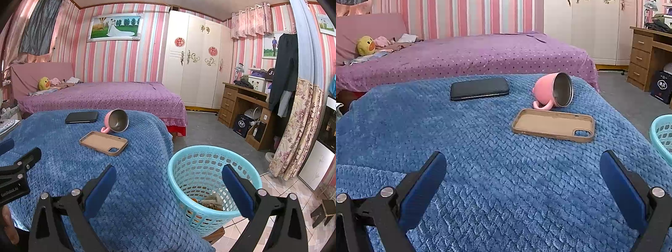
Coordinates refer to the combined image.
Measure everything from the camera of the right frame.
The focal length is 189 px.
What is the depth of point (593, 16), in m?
2.353
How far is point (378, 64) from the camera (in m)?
1.072
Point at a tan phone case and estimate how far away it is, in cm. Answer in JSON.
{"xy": [553, 124], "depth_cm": 34.8}
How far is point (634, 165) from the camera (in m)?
0.232
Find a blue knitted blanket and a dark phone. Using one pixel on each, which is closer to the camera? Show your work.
Blue knitted blanket: at (491, 181), depth ≈ 22.7 cm
Dark phone: at (479, 89), depth ≈ 47.5 cm
Depths: 22.7 < 47.5
Closer: blue knitted blanket
